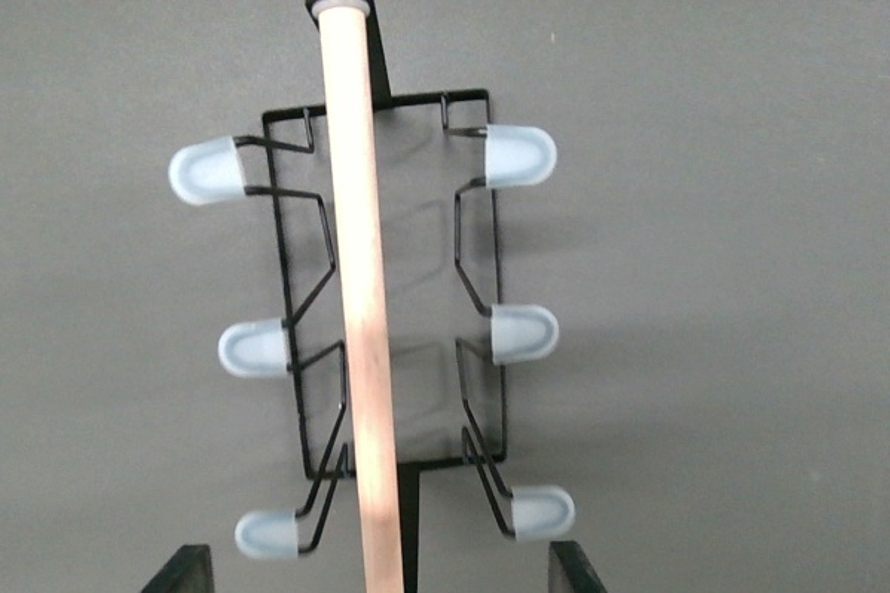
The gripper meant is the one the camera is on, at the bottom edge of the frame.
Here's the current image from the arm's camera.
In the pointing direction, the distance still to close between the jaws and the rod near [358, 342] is 27 millimeters.
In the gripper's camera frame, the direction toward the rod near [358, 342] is up.
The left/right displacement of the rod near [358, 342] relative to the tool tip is 9 millimeters to the left.
